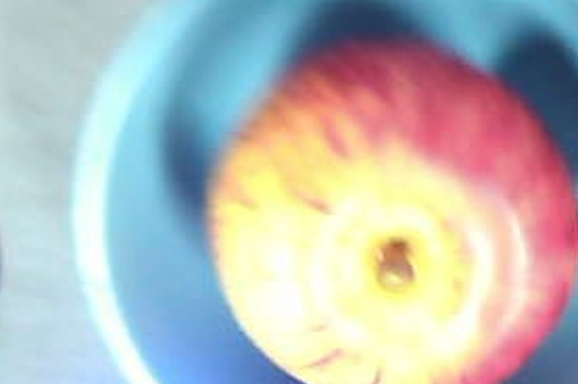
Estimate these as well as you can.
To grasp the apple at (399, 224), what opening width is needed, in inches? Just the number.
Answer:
2.9
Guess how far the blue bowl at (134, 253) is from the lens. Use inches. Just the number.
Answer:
7.9
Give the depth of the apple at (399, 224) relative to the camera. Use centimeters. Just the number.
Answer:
18.0
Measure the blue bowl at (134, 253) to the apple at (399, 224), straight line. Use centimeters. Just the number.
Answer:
6.0
